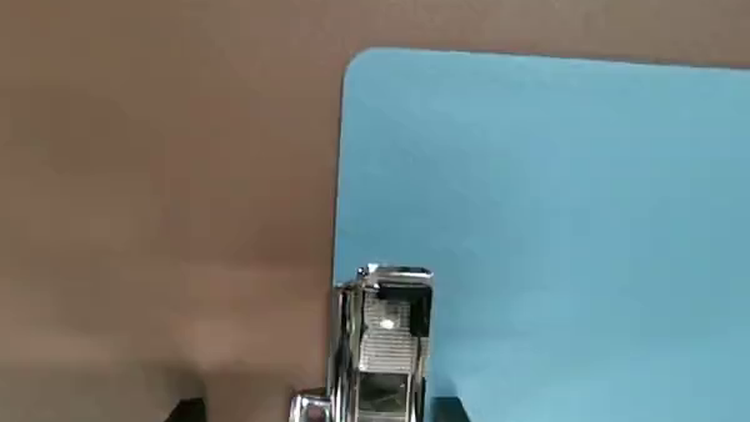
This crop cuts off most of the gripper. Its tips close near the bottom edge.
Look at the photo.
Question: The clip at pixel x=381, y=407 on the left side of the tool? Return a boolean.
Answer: False

